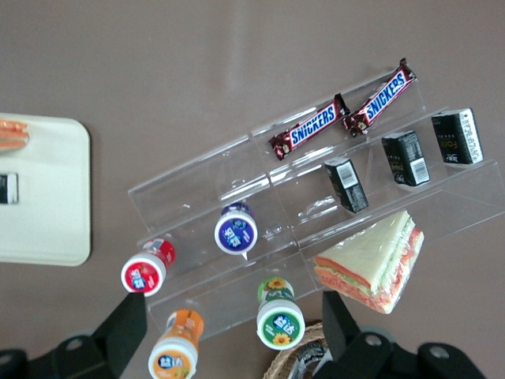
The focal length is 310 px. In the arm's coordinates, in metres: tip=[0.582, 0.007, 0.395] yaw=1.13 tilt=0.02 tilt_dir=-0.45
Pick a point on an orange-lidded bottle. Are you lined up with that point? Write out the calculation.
Orange-lidded bottle: pixel (175, 355)
Spot straight below the gripper: (251, 187)
Offset right in the image ≈ -0.088 m
Offset up in the image ≈ -0.162 m
Image right, in the arm's axes = (cos(yaw), sin(yaw)) = (cos(1.13), sin(1.13)) = (0.427, 0.904)
Image up, in the arm's axes = (-sin(yaw), cos(yaw)) = (-0.904, 0.427)
Move = offset right * image right + offset up * image up = -0.088 * (0.427, 0.904) + (-0.162) * (-0.904, 0.427) = (0.109, -0.149) m
New position = tip + move = (0.582, 0.007) + (0.109, -0.149) = (0.691, -0.142) m
Length of the move = sqrt(0.109^2 + (-0.149)^2) = 0.185 m
Lined up (within 0.02 m)? 0.185 >= 0.02, so no
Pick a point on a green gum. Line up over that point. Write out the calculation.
Green gum: pixel (281, 324)
Spot straight below the gripper: (251, 187)
Offset right in the image ≈ 0.034 m
Offset up in the image ≈ -0.129 m
Image right, in the arm's axes = (cos(yaw), sin(yaw)) = (cos(1.13), sin(1.13)) = (0.427, 0.904)
Image up, in the arm's axes = (-sin(yaw), cos(yaw)) = (-0.904, 0.427)
Move = offset right * image right + offset up * image up = 0.034 * (0.427, 0.904) + (-0.129) * (-0.904, 0.427) = (0.131, -0.024) m
New position = tip + move = (0.582, 0.007) + (0.131, -0.024) = (0.713, -0.017) m
Length of the move = sqrt(0.131^2 + (-0.024)^2) = 0.133 m
Lined up to begin with (within 0.02 m)? 0.133 >= 0.02, so no
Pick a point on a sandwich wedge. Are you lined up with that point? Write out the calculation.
Sandwich wedge: pixel (371, 264)
Spot straight below the gripper: (251, 187)
Offset right in the image ≈ 0.136 m
Offset up in the image ≈ -0.060 m
Image right, in the arm's axes = (cos(yaw), sin(yaw)) = (cos(1.13), sin(1.13)) = (0.427, 0.904)
Image up, in the arm's axes = (-sin(yaw), cos(yaw)) = (-0.904, 0.427)
Move = offset right * image right + offset up * image up = 0.136 * (0.427, 0.904) + (-0.060) * (-0.904, 0.427) = (0.112, 0.097) m
New position = tip + move = (0.582, 0.007) + (0.112, 0.097) = (0.694, 0.104) m
Length of the move = sqrt(0.112^2 + 0.097^2) = 0.148 m
Lined up (within 0.02 m)? 0.148 >= 0.02, so no
